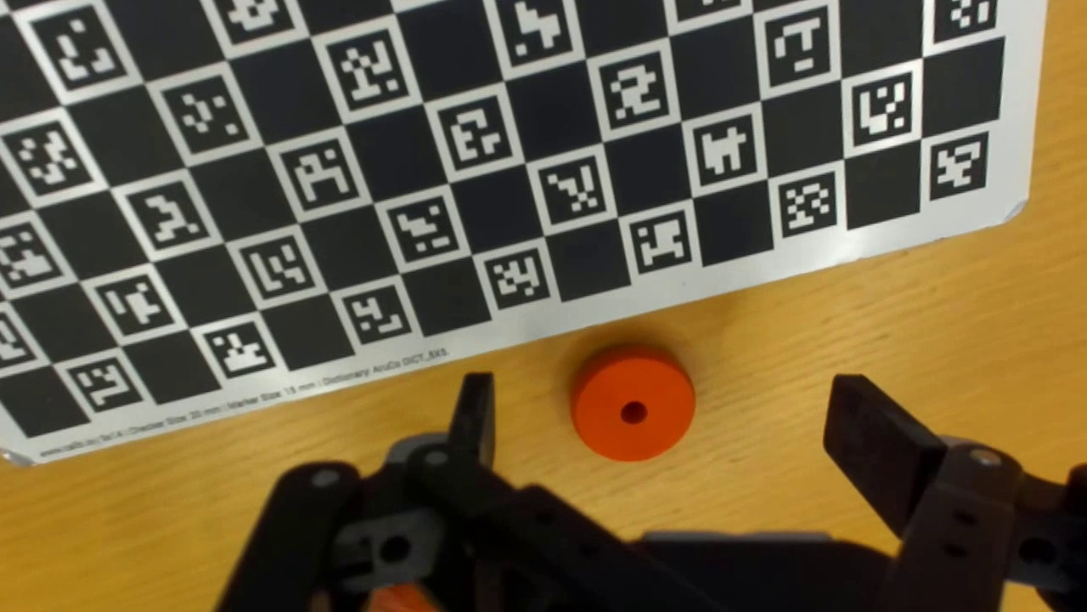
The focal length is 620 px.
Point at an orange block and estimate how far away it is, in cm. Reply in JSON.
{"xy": [633, 386], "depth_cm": 18.2}
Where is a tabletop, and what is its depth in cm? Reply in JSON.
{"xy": [977, 340], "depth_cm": 19.3}
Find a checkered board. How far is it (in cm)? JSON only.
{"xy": [497, 208], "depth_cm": 16.1}
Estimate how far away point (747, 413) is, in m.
0.199
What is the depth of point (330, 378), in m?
0.179
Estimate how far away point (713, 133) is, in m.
0.156
